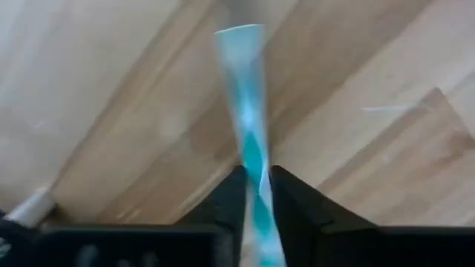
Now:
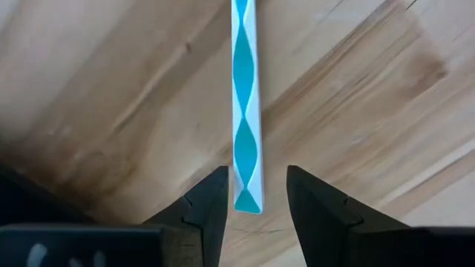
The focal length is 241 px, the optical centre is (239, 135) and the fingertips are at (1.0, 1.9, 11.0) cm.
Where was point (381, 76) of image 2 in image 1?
[422, 151]
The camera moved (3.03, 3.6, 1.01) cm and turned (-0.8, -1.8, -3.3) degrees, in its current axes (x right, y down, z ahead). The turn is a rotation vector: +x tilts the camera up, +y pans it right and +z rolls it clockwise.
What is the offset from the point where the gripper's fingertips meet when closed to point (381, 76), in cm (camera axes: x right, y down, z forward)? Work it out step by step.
Match in image 1: (422, 151)
Lens distortion: small
Without the rotation = (422, 151) rotated by (0.8, 1.8, 3.3) degrees = (433, 159)
Disparity in y = 159 − 76 = 83 px
Pixels from centre = 159 − 135 = 24 px
Depth = (focal length × move down − pixels from centre × move ahead) / disparity = (241 × 3.6 − 24 × 1.01) / 83 = (867.6 − 24.24) / 83 = 843.36 / 83 = 10.2 cm
Right of the camera = (x − centre x) × depth / focal length = (381 − 239) × 10.2 / 241 = 6.0 cm
Down from the camera = (y − centre y) × depth / focal length = (76 − 135) × 10.2 / 241 = -2.5 cm
Offset = (right, down, depth) − fingertips = (6.0, -2.5, 10.2) − (1.0, 1.9, 11.0) = (5.0, -4.4, -0.8) cm
Between the fingers? no
